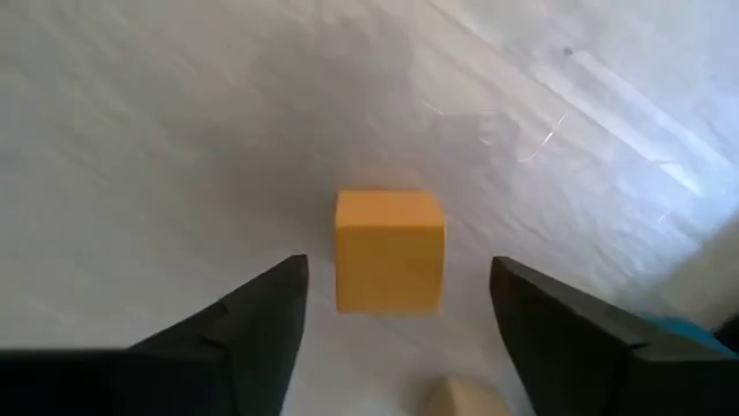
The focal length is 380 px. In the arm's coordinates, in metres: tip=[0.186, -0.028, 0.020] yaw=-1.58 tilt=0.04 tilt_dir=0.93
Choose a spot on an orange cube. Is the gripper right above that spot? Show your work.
Orange cube: at (388, 251)
Spot straight below the gripper: (404, 273)
Error right in the image ≈ -0.005 m
Error up in the image ≈ 0.011 m
Image right, in the arm's axes = (cos(yaw), sin(yaw)) = (cos(-1.58), sin(-1.58)) = (-0.009, -1.000)
Image up, in the arm's axes = (-sin(yaw), cos(yaw)) = (1.000, -0.009)
Move = error right × image right + error up × image up = -0.005 × (-0.009, -1.000) + 0.011 × (1.000, -0.009) = (0.011, 0.005) m
Target = tip + move = (0.186, -0.028) + (0.011, 0.005) = (0.197, -0.023) m
Length of the move = √(0.011² + 0.005²) = 0.012 m
Lined up (within 0.02 m)? 0.012 < 0.02, so yes
